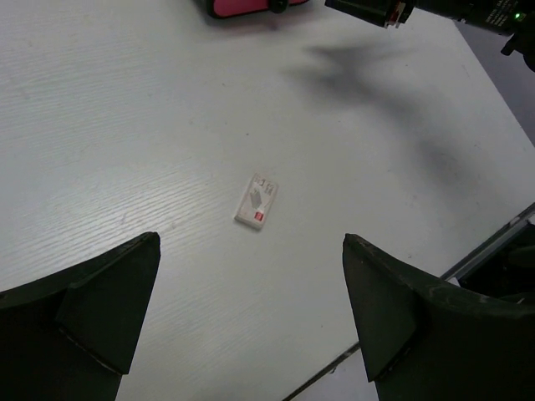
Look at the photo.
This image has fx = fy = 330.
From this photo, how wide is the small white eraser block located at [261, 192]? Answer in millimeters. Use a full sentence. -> The small white eraser block located at [261, 192] is approximately 31 mm in width.
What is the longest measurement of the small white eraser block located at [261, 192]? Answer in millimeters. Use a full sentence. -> End to end, the small white eraser block located at [261, 192] spans about 56 mm.
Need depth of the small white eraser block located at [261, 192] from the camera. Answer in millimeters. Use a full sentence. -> In camera coordinates, the small white eraser block located at [261, 192] has a depth of 360 mm.
